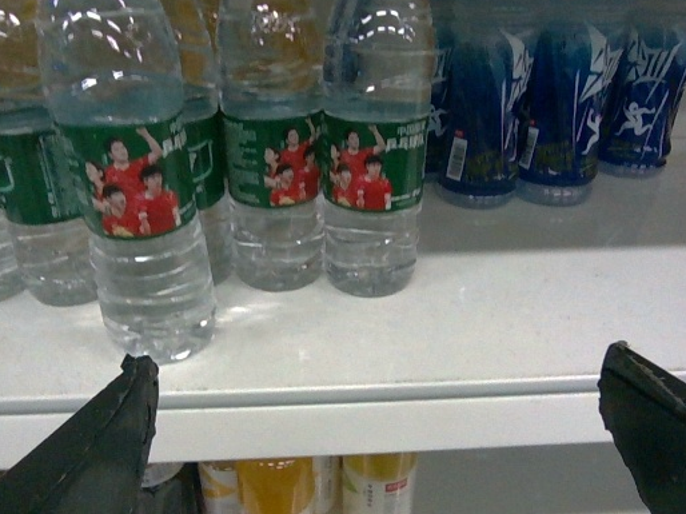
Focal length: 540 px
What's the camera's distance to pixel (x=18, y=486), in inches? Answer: Its depth is about 2.6 inches.
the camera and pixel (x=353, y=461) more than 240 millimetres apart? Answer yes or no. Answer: yes
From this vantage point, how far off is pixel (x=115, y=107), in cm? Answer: About 22.3 centimetres.
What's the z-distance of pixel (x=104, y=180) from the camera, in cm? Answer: It's roughly 23.5 centimetres from the lens.
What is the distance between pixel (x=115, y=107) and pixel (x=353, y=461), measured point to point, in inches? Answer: That's roughly 13.6 inches.
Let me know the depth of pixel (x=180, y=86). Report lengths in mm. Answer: Its depth is about 242 millimetres.
